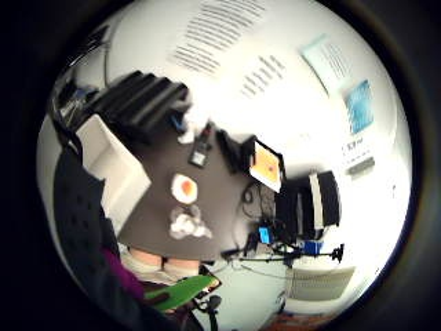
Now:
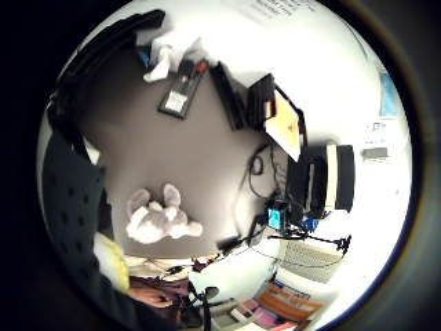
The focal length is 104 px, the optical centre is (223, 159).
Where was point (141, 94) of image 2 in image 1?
[176, 151]
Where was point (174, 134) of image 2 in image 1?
[197, 177]
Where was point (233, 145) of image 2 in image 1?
[231, 184]
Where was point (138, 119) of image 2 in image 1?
[176, 167]
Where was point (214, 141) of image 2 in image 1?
[219, 181]
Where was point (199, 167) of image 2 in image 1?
[210, 196]
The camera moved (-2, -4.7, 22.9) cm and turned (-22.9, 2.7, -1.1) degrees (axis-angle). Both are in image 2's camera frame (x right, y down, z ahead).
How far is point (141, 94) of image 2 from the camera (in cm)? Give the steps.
In image 1: (176, 151)
Lens distortion: too large to triangulate
Estimated depth ≈ 22.4 cm
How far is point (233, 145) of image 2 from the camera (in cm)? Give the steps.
In image 1: (231, 184)
Lens distortion: small
Without the rotation = (231, 184) rotated by (22.9, -2.7, 1.1) degrees = (226, 142)
Disparity in x = 226 - 233 = -7 px, too small to triangulate
Estimated depth ≈ 34.9 cm
